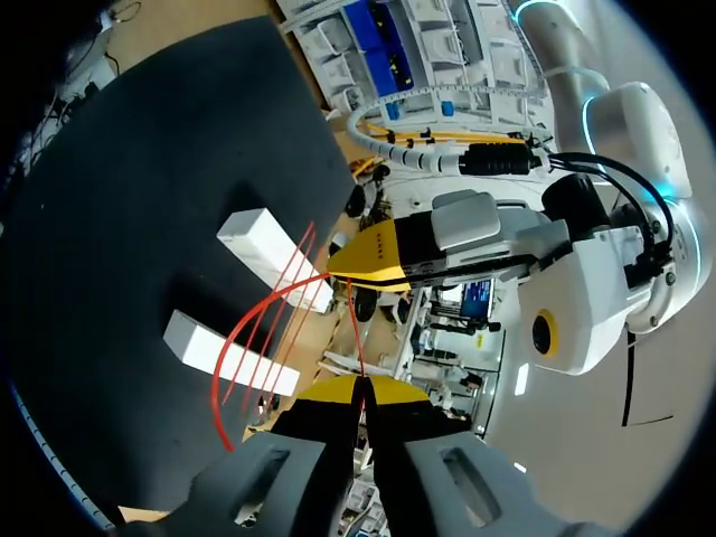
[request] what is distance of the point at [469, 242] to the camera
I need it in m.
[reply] 0.096m.
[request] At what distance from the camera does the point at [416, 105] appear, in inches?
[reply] 67.9in.
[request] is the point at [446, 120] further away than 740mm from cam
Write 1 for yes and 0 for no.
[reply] 1
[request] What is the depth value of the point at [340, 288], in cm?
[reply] 229.0cm.
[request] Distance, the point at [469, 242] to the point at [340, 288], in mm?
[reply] 2217mm.
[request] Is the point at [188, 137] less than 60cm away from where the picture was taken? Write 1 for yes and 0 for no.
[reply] 1
